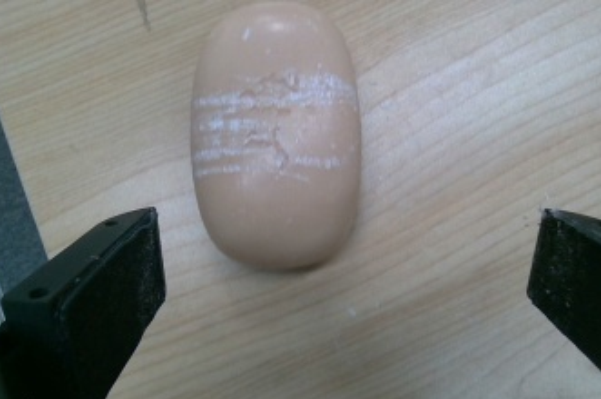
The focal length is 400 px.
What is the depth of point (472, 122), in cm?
14.7
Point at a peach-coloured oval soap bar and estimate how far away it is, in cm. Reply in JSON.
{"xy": [276, 124], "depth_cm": 12.5}
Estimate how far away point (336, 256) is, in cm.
14.7
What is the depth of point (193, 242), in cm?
15.2
